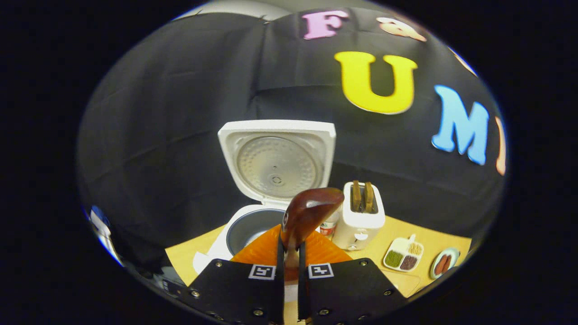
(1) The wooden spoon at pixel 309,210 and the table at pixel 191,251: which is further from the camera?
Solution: table
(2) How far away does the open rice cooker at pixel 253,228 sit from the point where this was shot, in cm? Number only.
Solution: 36.9
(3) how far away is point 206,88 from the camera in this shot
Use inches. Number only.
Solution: 27.2
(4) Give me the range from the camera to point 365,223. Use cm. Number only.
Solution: 31.1
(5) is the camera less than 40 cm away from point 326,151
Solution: yes
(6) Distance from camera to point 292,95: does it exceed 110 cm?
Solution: no
